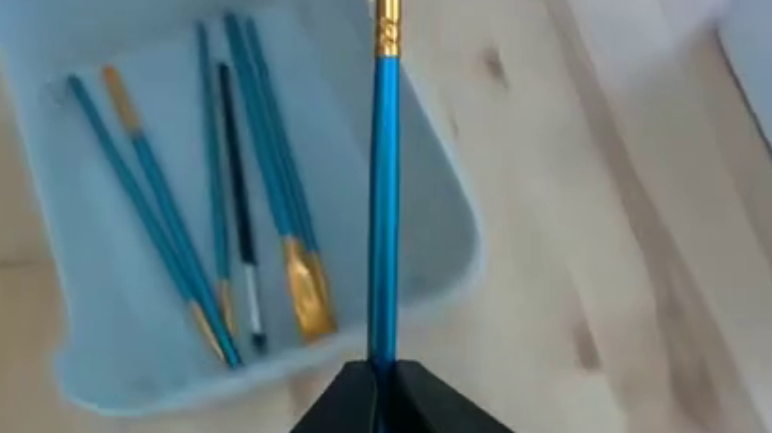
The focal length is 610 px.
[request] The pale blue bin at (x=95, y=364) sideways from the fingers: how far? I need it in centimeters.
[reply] Maybe 11 centimeters to the left.
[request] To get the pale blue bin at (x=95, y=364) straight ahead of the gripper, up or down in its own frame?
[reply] Shift down.
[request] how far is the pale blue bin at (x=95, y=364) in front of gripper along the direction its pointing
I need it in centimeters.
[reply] It's 12 centimeters.
